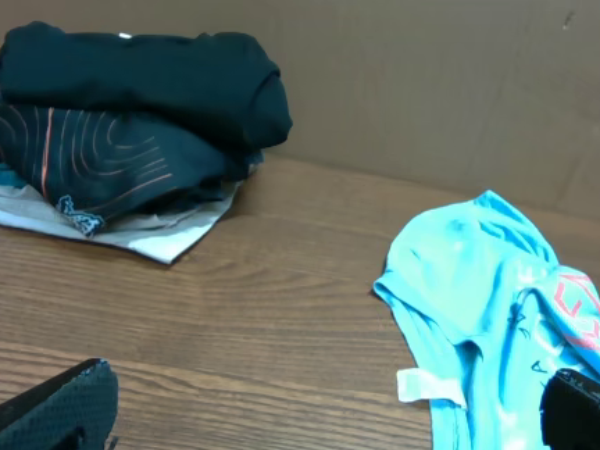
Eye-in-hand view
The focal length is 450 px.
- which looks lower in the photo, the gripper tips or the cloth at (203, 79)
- The gripper tips.
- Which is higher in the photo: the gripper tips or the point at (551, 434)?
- The gripper tips.
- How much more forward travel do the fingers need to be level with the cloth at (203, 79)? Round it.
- 33 cm.
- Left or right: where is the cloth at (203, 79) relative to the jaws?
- Left.
